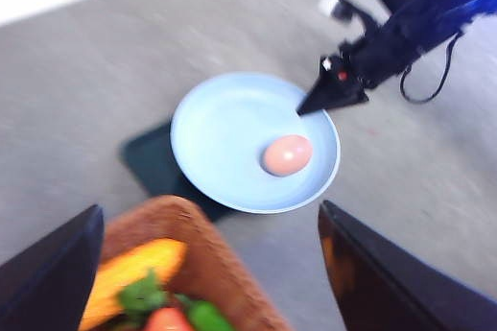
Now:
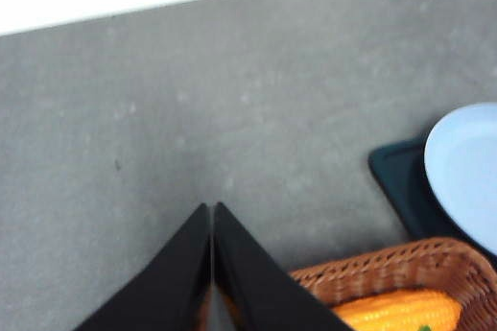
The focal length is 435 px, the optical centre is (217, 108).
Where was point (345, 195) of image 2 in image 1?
[101, 186]
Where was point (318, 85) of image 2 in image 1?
[74, 99]
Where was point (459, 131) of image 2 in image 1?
[187, 112]
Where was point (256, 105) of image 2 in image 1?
[16, 128]
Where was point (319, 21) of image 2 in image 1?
[74, 42]
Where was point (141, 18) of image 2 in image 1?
out of view
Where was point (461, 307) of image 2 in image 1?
[185, 245]
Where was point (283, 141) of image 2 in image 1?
[44, 155]
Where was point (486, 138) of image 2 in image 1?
[209, 113]
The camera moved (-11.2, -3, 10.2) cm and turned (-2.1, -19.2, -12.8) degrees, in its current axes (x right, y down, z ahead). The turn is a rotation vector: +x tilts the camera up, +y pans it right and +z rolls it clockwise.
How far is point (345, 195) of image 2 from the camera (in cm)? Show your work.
Match in image 1: (101, 186)
Lens distortion: small
Corrected for the turn = (101, 186) rotated by (2.1, 19.2, 12.8) degrees = (237, 157)
Disparity in x = 237 - 345 = -108 px
Pixels from centre = 237 - 217 = 20 px
Depth = (focal length * move right - pixels from centre * move ahead) / disparity = (435 * (-11.2) - 20 * 10.2) / (-108) = (-4872 - 204) / (-108) = -5076 / (-108) = 47.0 cm
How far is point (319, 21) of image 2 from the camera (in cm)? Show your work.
Match in image 1: (74, 42)
Lens distortion: small
Corrected for the turn = (74, 42) rotated by (2.1, 19.2, 12.8) degrees = (242, 16)
Disparity in x = 242 - 319 = -77 px
Pixels from centre = 242 - 217 = 25 px
Depth = (focal length * move right - pixels from centre * move ahead) / disparity = (435 * (-11.2) - 25 * 10.2) / (-77) = (-4872 - 255) / (-77) = -5127 / (-77) = 66.6 cm
